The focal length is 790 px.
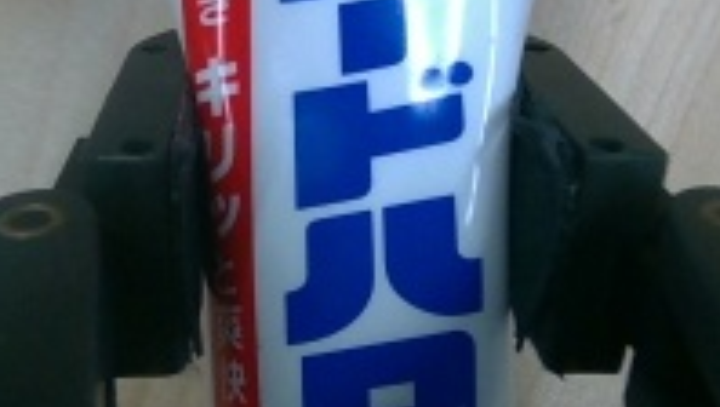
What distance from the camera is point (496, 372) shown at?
0.09 meters

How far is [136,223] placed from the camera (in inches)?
3.10

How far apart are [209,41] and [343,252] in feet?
0.09

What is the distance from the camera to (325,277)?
8.9 centimetres

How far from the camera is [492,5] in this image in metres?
0.09

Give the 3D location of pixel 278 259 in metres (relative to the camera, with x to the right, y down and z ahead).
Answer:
(-0.009, 0.006, 0.089)

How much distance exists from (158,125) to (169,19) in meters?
0.05

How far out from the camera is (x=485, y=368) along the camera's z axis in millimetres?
93

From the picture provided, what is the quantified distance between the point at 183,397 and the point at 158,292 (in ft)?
0.18

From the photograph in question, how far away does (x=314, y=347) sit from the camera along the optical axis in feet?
0.30

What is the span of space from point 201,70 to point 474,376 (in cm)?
4.6

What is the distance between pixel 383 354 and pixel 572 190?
0.090ft

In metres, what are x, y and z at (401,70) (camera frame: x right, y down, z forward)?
(0.004, -0.015, 0.086)

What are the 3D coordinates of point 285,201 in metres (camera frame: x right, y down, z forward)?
(-0.008, 0.000, 0.088)

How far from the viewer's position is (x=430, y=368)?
3.61 inches

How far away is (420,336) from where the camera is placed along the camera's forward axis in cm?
9.1

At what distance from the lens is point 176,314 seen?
8.3 centimetres
